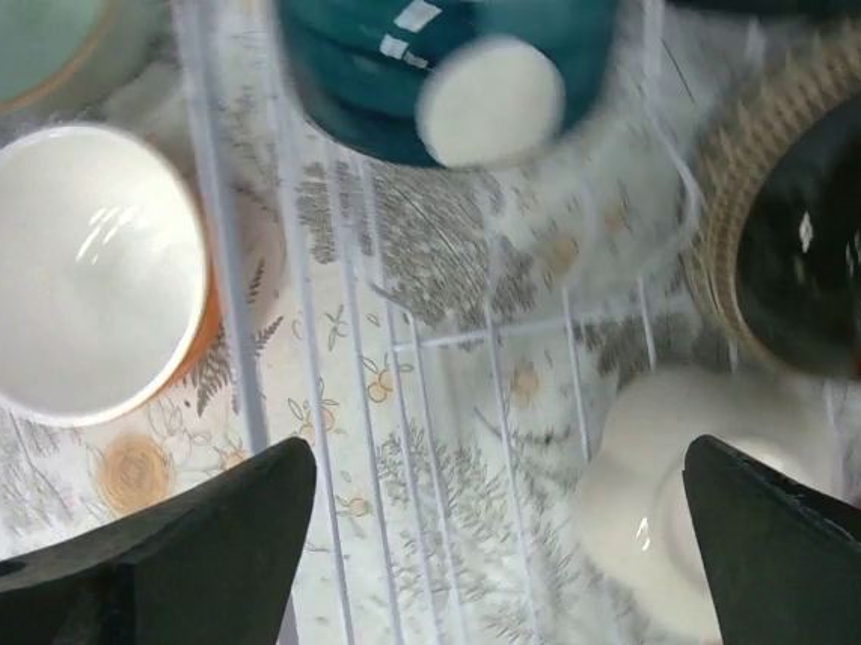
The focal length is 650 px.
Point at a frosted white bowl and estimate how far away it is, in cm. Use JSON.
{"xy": [76, 282], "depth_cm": 30.2}
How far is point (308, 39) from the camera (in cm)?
17.9
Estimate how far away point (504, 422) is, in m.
0.281
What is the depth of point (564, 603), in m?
0.277
